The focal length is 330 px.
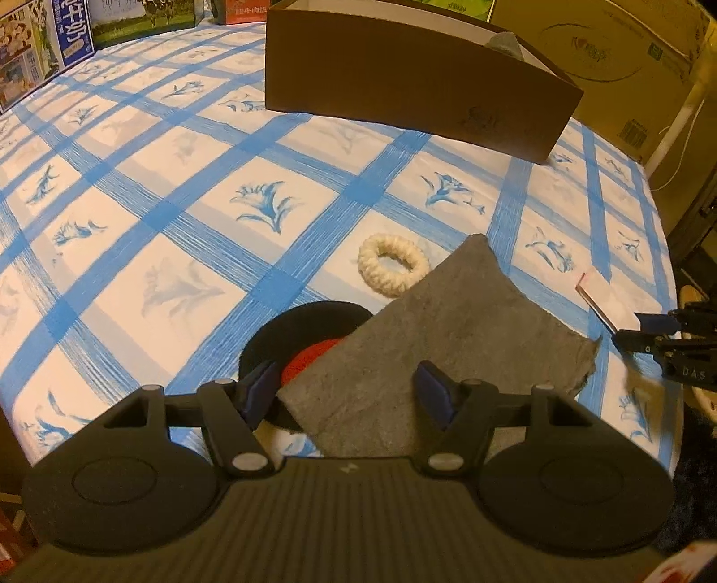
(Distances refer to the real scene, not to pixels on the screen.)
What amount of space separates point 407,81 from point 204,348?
0.298m

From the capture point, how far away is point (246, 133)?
0.293 meters

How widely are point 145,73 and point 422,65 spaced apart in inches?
16.62

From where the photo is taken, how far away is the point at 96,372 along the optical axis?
0.508ft

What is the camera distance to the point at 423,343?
0.178 meters

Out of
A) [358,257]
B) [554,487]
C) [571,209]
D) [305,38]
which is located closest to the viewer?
[554,487]

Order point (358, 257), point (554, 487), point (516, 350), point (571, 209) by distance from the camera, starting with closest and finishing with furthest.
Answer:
point (554, 487), point (516, 350), point (358, 257), point (571, 209)

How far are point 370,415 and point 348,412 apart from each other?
1.1 centimetres

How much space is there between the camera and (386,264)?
0.750ft

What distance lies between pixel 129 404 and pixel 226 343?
10.6 centimetres

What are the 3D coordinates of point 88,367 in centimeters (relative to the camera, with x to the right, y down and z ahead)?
(-16.0, 5.1, 15.5)

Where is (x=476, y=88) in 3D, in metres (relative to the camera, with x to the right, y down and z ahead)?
(0.130, -0.200, 0.281)

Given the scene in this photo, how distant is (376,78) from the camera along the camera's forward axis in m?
0.286

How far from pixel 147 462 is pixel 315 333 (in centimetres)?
13.3

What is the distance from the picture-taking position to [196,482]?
0.166 ft

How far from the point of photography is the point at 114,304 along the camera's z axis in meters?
0.181

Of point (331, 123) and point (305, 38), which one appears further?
point (331, 123)

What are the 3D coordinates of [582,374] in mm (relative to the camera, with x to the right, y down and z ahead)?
(165, 63, 188)

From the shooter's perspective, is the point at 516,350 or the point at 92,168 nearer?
the point at 516,350

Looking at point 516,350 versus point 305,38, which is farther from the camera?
point 305,38

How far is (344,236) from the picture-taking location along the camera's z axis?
0.778 ft

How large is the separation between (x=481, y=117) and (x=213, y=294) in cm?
31.6

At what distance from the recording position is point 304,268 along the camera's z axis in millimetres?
218
